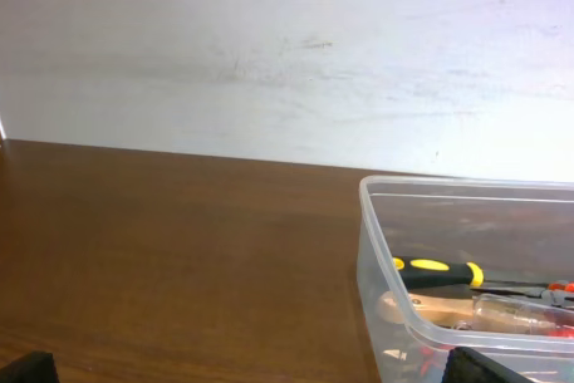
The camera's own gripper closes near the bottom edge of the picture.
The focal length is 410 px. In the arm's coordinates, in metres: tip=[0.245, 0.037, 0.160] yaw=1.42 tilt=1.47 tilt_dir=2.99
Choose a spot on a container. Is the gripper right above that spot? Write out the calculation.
Container: pixel (569, 231)
Going straight down, the gripper lands: below the picture
Offset right in the picture ≈ 0.304 m
Offset up in the picture ≈ 0.263 m
Picture right, in the arm's axes = (cos(yaw), sin(yaw)) = (cos(1.42), sin(1.42)) = (0.150, 0.989)
Picture up, in the arm's axes = (-sin(yaw), cos(yaw)) = (-0.989, 0.150)
Move = offset right × picture right + offset up × picture up = 0.304 × (0.150, 0.989) + 0.263 × (-0.989, 0.150) = (-0.215, 0.340) m
Target = tip + move = (0.245, 0.037) + (-0.215, 0.340) = (0.030, 0.377) m
Length of the move = √((-0.215)² + 0.340²) = 0.402 m
Lined up (within 0.02 m)? 0.402 ≥ 0.02, so no
